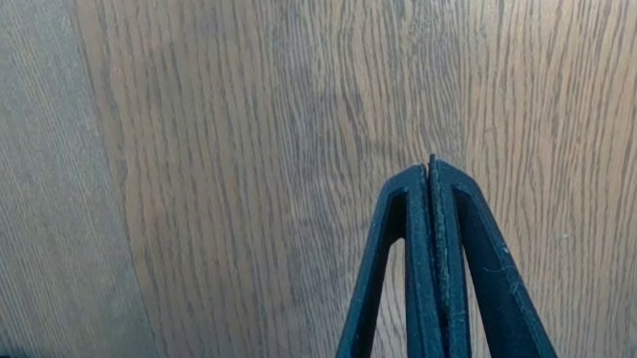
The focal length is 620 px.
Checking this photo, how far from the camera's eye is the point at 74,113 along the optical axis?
444 mm

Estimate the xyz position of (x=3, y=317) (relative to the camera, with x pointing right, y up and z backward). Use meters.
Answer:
(-0.248, -0.110, -0.508)

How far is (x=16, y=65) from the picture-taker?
0.438 m

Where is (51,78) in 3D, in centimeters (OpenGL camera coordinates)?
(-17.9, 6.7, -43.8)

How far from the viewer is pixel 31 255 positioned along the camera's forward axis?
1.595 feet

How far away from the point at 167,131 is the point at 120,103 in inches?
1.40

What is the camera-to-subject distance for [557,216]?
1.400ft

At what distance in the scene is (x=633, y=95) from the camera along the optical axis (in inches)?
15.46

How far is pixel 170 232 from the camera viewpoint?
46.5 cm

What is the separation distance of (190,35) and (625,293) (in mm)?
361

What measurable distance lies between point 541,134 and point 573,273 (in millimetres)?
112

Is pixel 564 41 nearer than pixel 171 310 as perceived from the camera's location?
Yes

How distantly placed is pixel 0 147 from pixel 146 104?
0.115 metres

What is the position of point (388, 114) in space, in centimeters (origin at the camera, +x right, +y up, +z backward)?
(4.8, 4.3, -41.6)

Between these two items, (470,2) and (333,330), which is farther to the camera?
(333,330)

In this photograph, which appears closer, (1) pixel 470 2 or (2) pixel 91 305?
(1) pixel 470 2

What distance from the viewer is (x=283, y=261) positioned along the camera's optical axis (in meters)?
0.462

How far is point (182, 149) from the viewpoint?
1.452 ft

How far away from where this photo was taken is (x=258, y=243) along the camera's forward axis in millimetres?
459

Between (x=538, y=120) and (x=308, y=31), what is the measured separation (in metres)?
0.163

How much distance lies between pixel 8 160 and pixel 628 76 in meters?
0.433
